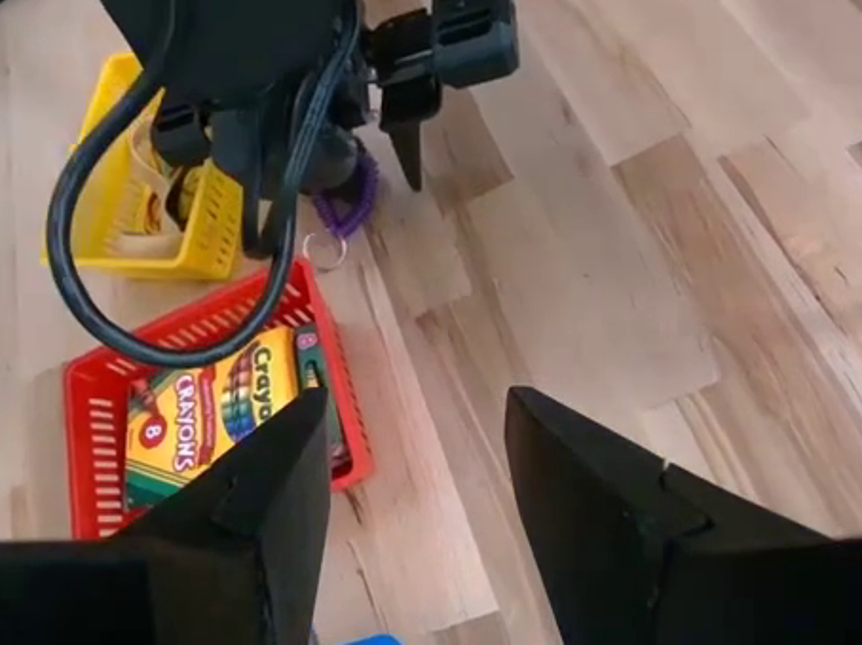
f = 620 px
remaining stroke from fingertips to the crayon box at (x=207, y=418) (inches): 6.7
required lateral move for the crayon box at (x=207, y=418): left
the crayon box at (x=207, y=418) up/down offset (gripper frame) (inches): 4.1 down
